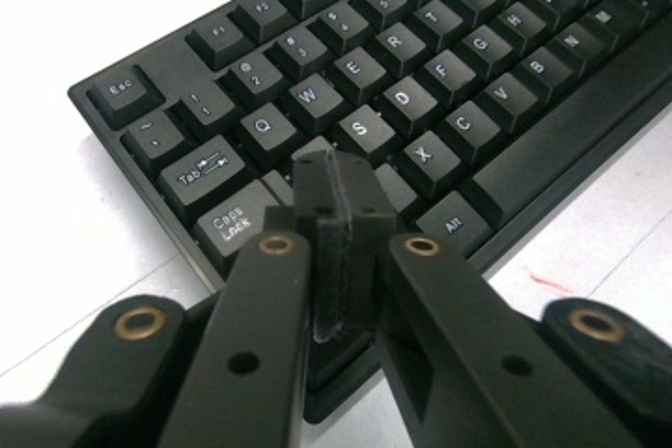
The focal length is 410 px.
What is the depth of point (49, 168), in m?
0.139
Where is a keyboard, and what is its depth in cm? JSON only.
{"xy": [486, 96], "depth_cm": 13.2}
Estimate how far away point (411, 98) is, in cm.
13.0
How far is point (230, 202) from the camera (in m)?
0.115
